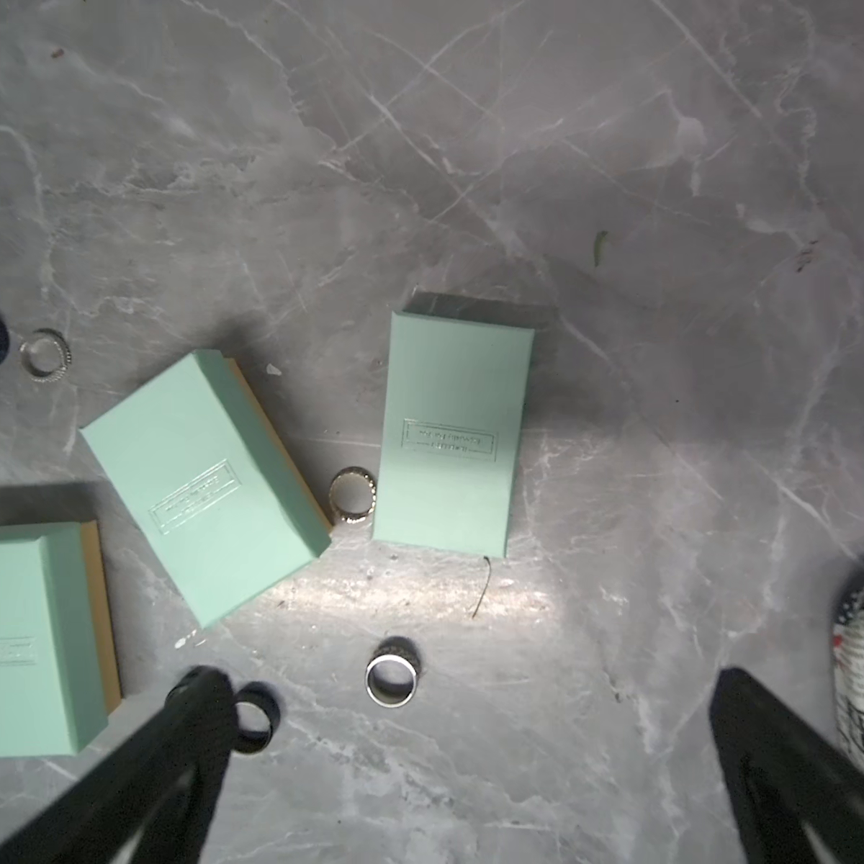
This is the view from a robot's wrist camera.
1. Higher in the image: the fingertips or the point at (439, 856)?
the fingertips
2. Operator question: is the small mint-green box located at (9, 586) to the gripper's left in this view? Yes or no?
yes
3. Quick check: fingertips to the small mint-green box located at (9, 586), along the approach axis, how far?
7.1 cm
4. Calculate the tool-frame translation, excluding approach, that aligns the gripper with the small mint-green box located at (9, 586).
left by 16.7 cm and down by 4.2 cm
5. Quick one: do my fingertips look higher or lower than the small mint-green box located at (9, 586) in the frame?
lower
